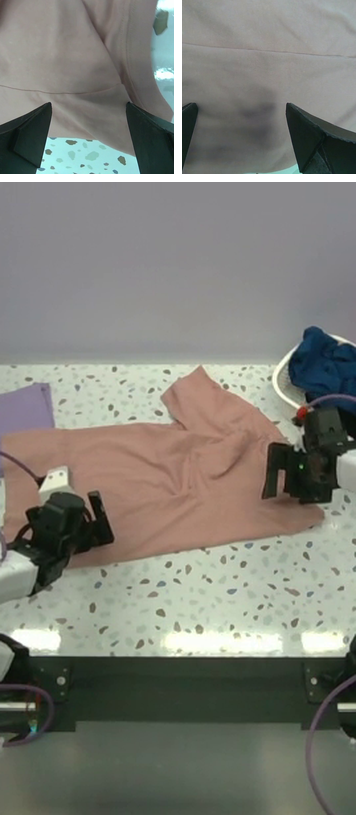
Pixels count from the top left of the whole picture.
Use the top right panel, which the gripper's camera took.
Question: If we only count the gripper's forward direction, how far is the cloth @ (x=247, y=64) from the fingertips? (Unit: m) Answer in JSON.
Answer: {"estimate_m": 0.043}

